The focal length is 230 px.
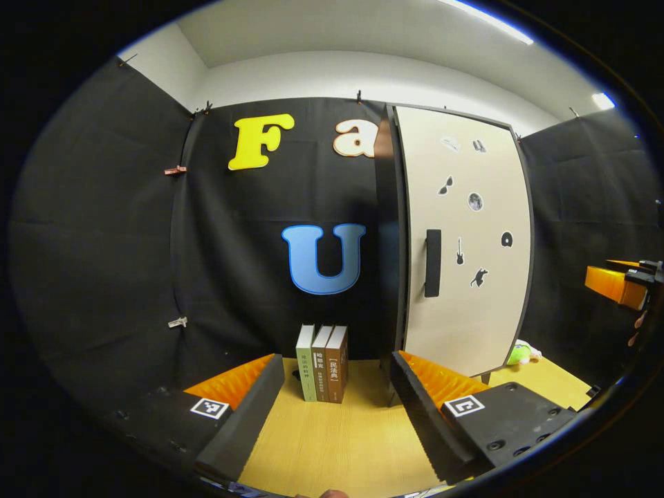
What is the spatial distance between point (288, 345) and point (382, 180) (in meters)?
0.837

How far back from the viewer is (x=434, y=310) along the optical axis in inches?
17.30

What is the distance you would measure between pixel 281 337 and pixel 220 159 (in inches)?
36.68

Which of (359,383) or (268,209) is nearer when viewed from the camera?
(359,383)

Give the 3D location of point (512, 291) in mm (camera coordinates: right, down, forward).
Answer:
(459, 122, 411)

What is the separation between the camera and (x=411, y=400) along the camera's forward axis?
0.283ft

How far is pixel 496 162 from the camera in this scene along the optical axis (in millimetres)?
394

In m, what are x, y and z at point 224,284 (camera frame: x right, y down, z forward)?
(-0.447, 0.167, 0.830)

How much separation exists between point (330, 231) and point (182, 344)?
867 mm

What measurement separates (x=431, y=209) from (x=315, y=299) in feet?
2.076

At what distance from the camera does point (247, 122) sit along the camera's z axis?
818 millimetres

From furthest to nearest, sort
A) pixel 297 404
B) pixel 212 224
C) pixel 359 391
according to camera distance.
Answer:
pixel 212 224 > pixel 359 391 > pixel 297 404

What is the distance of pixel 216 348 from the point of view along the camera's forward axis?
2.641ft

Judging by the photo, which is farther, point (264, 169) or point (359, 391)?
point (264, 169)

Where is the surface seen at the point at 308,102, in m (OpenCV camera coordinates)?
(-0.115, -0.808, 0.842)

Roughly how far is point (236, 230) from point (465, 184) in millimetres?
814

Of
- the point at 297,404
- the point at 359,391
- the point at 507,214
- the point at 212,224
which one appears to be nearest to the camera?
the point at 507,214

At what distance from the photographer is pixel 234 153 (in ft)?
2.710

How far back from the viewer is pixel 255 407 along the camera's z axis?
8.2 cm

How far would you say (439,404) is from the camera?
69 mm

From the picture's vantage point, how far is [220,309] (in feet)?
2.698

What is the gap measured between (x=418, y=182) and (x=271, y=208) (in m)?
0.608

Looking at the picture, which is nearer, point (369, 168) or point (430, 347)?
point (430, 347)
